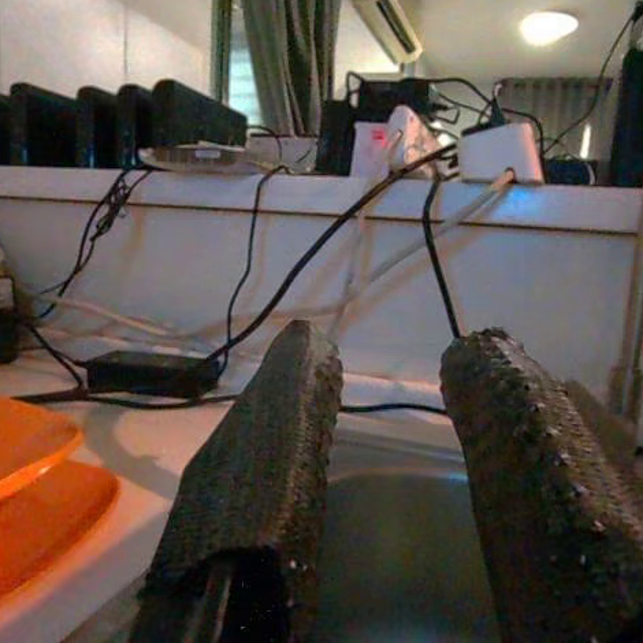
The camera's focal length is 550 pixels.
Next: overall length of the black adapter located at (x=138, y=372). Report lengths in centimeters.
14.4 centimetres
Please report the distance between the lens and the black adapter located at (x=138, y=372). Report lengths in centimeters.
57.8 centimetres
